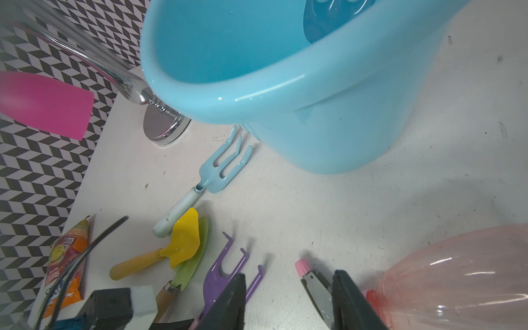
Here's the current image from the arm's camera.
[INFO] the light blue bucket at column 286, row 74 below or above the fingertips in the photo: above
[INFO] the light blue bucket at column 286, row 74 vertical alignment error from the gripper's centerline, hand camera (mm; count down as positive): -88
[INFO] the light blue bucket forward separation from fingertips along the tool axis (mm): 11
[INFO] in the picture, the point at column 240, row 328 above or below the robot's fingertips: below
